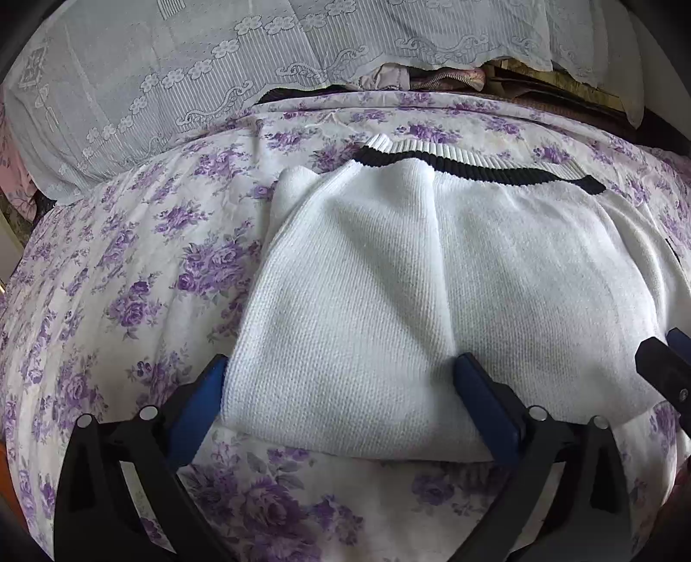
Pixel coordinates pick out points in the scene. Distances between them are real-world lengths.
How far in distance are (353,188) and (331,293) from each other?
94mm

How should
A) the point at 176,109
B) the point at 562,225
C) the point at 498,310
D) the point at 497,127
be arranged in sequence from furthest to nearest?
1. the point at 176,109
2. the point at 497,127
3. the point at 562,225
4. the point at 498,310

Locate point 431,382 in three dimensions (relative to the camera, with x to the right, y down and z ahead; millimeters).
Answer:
(37, 41, 100)

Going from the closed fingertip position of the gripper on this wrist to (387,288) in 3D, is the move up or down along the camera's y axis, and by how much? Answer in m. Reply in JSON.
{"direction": "up", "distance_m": 0.032}

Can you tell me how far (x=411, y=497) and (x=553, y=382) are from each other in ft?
0.26

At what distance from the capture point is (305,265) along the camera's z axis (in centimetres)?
13.5

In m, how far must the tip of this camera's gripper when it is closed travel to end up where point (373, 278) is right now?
0.04

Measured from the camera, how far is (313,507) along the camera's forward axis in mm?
73

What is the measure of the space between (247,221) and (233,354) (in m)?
0.13

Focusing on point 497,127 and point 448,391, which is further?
point 497,127

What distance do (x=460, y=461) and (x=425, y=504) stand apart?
0.02 metres

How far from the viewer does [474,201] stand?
16.1cm

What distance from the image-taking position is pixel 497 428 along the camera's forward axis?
6.4cm

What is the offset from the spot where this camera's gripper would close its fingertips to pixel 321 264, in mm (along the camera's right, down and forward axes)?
(-10, -45, 6)

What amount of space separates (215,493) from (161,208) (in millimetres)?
273

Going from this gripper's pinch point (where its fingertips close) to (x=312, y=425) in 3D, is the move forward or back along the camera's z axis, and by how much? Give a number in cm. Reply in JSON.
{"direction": "back", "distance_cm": 3.8}

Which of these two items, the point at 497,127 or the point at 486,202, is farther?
the point at 497,127

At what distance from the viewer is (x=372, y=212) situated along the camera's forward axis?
6.29 inches

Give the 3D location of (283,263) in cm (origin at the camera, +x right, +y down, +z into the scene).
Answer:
(-3.0, -1.1, 13.5)

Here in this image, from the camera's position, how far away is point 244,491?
0.256ft

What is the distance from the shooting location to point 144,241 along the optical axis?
20.2 centimetres

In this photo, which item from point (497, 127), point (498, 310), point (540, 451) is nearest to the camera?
point (540, 451)

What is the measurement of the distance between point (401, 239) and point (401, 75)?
0.43 metres

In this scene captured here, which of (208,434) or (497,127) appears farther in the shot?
(497,127)

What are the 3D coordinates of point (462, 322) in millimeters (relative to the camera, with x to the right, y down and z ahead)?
(56, 18, 114)

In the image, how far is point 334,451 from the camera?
87 mm

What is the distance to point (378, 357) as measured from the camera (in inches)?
4.21
